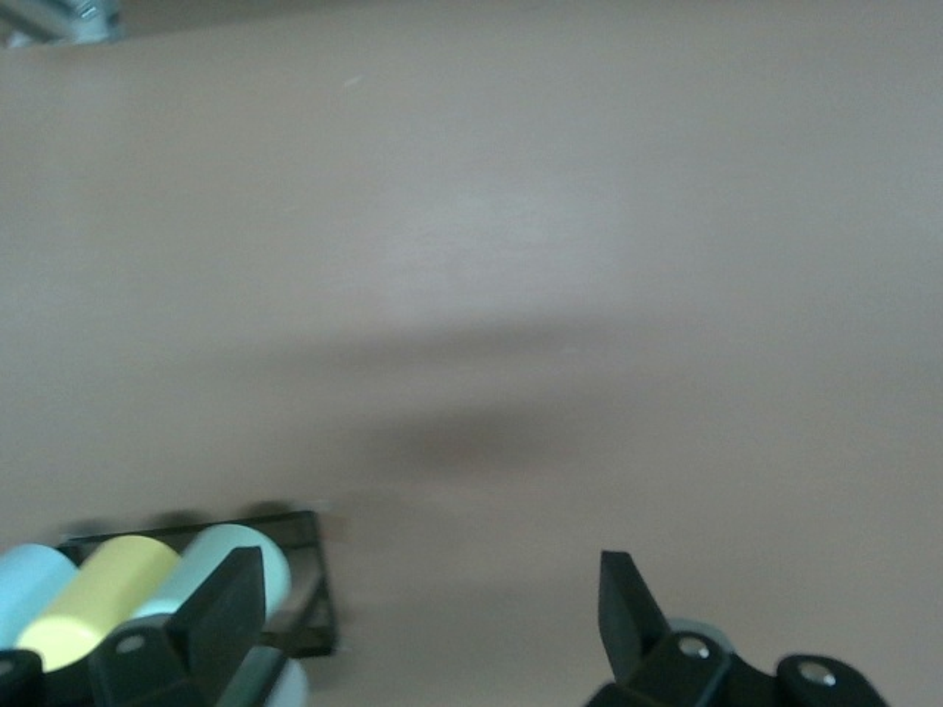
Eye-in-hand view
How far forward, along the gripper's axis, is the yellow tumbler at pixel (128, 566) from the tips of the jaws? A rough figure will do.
It's 21 cm.
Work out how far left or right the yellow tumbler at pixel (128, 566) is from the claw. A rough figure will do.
23 cm to the left to line up with the yellow tumbler at pixel (128, 566).
